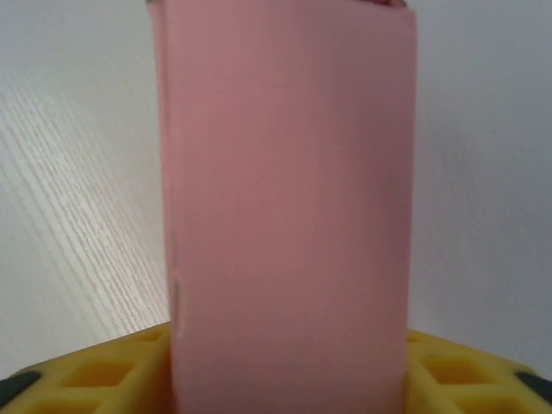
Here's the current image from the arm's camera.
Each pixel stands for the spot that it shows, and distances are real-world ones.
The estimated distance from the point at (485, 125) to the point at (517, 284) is 3.2 inches.
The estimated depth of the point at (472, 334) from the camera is 6.6 inches.
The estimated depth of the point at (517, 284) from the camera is 6.6 inches.
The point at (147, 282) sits 6.1 inches from the camera.
